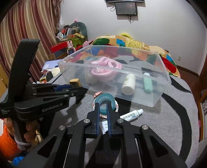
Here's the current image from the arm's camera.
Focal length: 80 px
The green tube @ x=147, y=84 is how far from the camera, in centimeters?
11.5cm.
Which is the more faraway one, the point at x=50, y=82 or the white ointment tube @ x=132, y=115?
The point at x=50, y=82.
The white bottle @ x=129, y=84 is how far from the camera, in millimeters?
134mm.
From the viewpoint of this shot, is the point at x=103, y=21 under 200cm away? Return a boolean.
True
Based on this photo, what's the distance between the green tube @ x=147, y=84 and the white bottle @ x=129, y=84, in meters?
0.033m.
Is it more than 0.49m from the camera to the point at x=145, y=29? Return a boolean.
True
